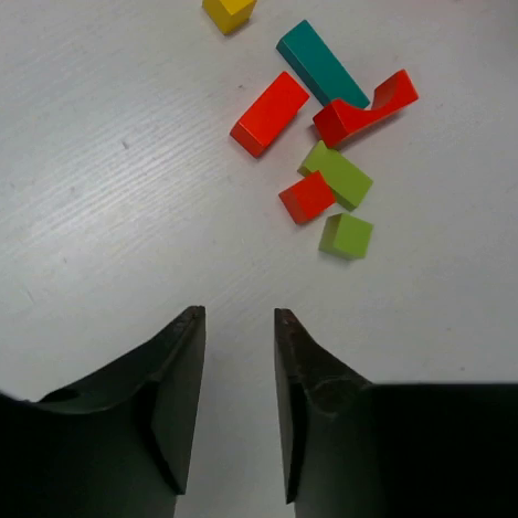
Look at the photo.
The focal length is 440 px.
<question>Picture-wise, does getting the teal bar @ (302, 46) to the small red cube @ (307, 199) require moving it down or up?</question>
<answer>Down.</answer>
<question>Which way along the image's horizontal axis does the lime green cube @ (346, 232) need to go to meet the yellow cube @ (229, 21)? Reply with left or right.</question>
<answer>Left.</answer>
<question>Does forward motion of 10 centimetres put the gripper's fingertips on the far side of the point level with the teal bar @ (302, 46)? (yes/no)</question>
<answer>No.</answer>
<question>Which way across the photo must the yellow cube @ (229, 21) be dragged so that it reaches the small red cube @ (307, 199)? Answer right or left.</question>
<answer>Right.</answer>
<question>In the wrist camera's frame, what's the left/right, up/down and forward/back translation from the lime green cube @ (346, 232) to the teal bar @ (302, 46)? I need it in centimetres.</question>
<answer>Left 2.9 centimetres, up 13.0 centimetres, forward 0.7 centimetres.</answer>
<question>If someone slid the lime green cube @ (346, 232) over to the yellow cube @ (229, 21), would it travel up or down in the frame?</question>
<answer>Up.</answer>
